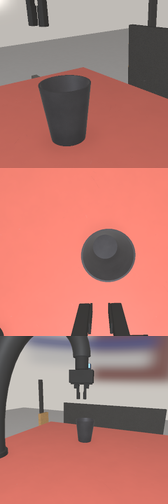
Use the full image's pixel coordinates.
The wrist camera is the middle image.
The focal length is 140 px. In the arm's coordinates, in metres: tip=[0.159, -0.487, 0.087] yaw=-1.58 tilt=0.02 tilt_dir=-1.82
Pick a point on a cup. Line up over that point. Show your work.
Cup: pixel (108, 255)
Where the gripper would land: (98, 264)
Offset right in the picture ≈ 0.023 m
Offset up in the picture ≈ 0.010 m
Picture right, in the arm's axes = (cos(yaw), sin(yaw)) = (cos(-1.58), sin(-1.58)) = (-0.009, -1.000)
Picture up, in the arm's axes = (-sin(yaw), cos(yaw)) = (1.000, -0.009)
Move = offset right × picture right + offset up × picture up = 0.023 × (-0.009, -1.000) + 0.010 × (1.000, -0.009) = (0.010, -0.023) m
New position = tip + move = (0.159, -0.487) + (0.010, -0.023) = (0.169, -0.510) m
Distance to move = √(0.010² + (-0.023)²) = 0.025 m
Lined up before moving (within 0.02 m)? 0.025 ≥ 0.02, so no
